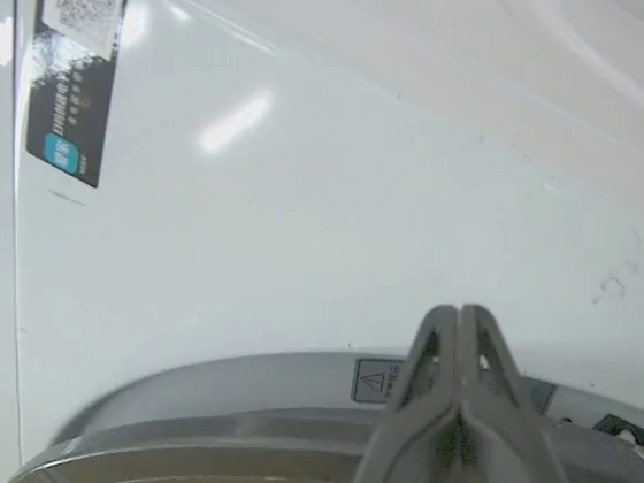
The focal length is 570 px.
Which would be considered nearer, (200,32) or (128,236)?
(200,32)

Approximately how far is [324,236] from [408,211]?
2.9 centimetres

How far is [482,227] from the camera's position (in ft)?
0.526

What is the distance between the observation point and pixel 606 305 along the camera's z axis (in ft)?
0.528

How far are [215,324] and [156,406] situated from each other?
0.057 meters

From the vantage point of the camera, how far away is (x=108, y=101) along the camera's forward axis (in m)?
0.180

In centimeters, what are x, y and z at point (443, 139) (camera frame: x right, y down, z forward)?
(3.3, -2.8, 15.2)

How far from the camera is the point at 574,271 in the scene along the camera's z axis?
15.9cm

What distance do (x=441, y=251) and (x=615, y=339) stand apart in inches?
2.55

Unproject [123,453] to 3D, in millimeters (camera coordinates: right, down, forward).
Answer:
(-71, 77, 218)

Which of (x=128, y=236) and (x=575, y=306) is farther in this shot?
(x=128, y=236)

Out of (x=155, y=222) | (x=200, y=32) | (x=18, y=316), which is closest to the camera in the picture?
(x=200, y=32)

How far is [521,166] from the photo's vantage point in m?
0.149

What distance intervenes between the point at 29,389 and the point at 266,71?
19.6 centimetres

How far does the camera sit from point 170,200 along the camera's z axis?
191 millimetres

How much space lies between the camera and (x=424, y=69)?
0.175 m

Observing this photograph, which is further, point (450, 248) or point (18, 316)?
point (18, 316)

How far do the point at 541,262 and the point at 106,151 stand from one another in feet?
0.442

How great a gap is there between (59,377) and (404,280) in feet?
0.545

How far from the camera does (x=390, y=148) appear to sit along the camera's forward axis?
157 mm

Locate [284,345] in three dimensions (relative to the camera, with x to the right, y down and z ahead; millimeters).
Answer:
(-13, 38, 210)

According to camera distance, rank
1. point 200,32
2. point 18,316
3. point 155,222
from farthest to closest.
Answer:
point 18,316 → point 155,222 → point 200,32

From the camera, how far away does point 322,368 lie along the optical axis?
0.210 metres
